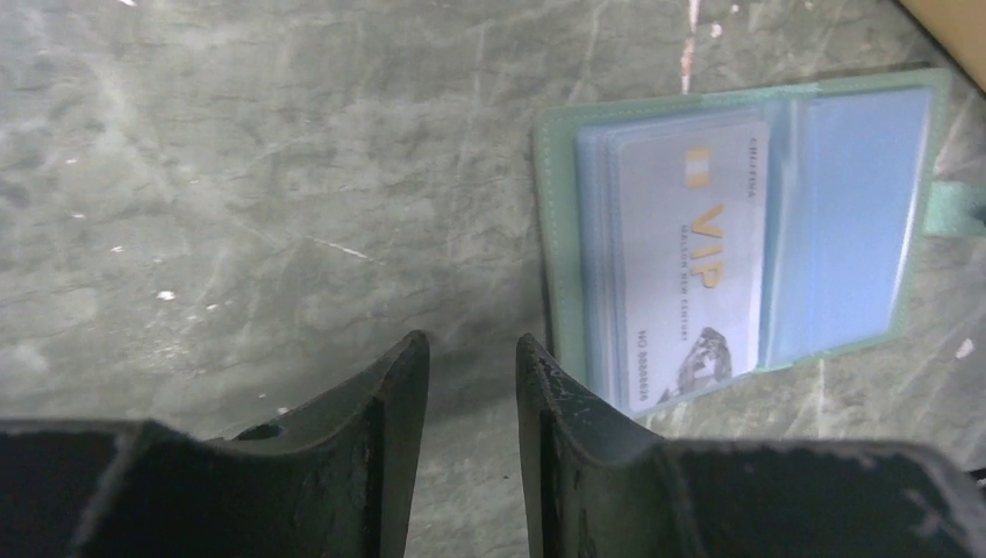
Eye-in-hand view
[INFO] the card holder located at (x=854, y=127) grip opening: 9.9 cm
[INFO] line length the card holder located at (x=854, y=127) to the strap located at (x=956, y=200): 8.1 cm
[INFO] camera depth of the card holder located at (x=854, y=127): 16.8 cm
